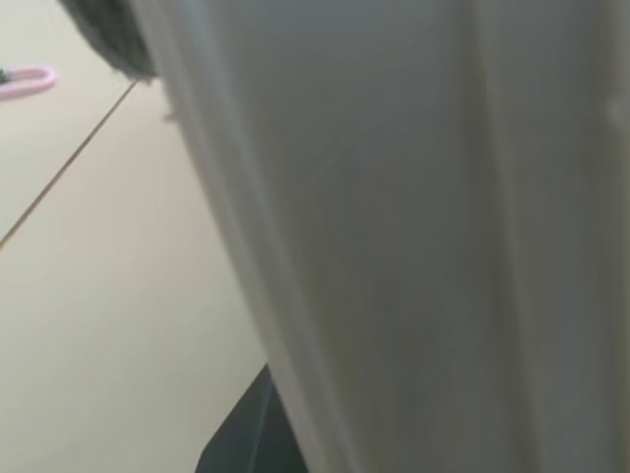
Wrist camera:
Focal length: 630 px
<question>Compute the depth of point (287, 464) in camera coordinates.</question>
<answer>That's 63 mm.</answer>
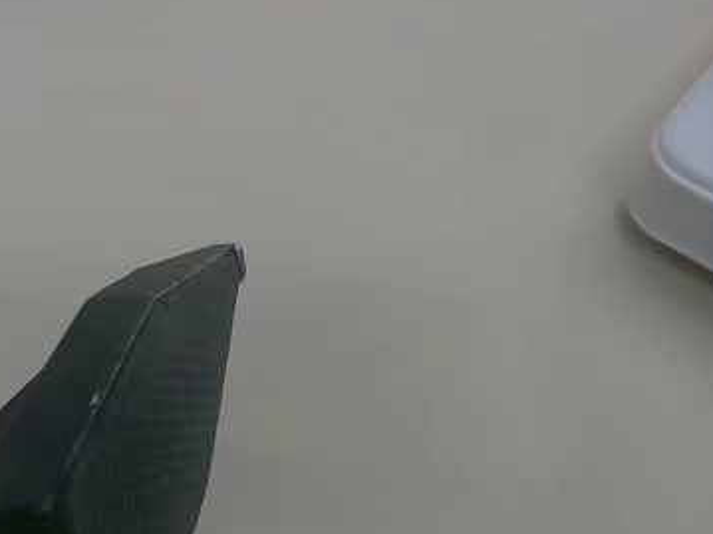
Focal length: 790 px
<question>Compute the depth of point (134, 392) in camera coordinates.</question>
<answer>That's 69 mm.</answer>
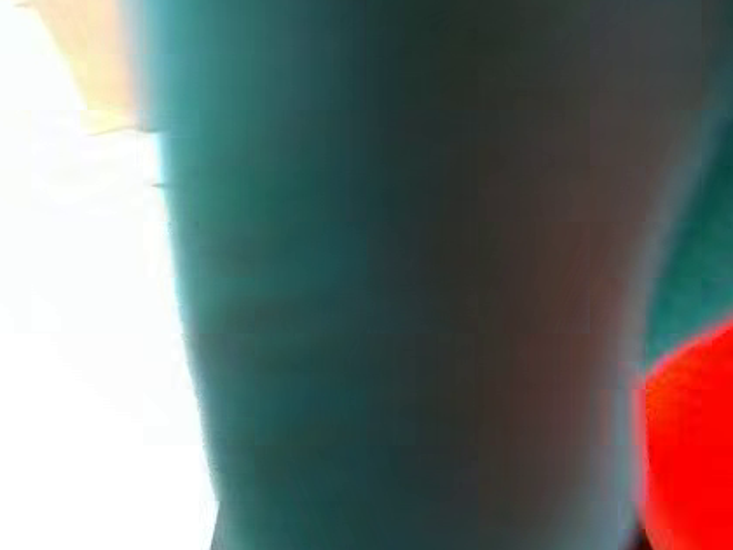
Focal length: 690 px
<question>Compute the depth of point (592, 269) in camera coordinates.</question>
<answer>That's 81 mm.</answer>
